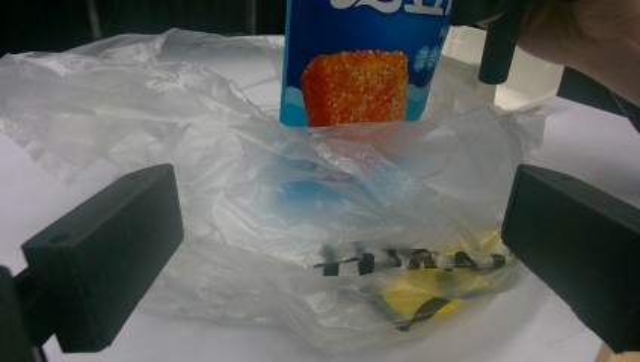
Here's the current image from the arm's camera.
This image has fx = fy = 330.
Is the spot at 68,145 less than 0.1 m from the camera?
no
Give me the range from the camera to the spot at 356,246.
0.143 m.
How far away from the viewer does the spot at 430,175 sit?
About 0.148 m from the camera.
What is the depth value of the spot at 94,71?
Maybe 0.137 m.
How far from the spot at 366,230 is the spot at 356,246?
Looks like 0.008 m.
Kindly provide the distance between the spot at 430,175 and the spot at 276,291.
approx 0.085 m
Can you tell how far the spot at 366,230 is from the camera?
The camera is 0.142 m from the spot at 366,230.
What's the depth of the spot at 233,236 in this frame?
Depth: 0.135 m.
